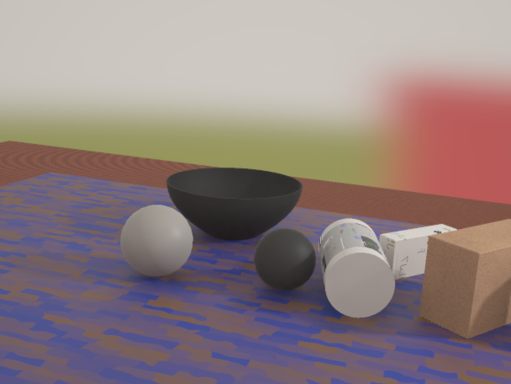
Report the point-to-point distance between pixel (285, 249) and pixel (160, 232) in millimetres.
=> 112 millimetres
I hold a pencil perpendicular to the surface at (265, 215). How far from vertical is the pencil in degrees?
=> 62°
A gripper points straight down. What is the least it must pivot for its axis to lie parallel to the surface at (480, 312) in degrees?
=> 0°
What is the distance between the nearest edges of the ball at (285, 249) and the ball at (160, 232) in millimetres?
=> 60 millimetres
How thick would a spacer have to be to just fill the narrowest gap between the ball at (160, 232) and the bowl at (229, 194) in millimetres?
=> 50 millimetres
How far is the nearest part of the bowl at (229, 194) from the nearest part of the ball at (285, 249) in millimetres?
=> 70 millimetres
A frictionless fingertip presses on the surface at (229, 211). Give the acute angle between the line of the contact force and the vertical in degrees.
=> 68°
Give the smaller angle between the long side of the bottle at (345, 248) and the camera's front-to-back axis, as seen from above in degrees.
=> 2°
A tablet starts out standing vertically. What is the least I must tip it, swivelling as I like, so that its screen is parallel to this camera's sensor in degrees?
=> 14°
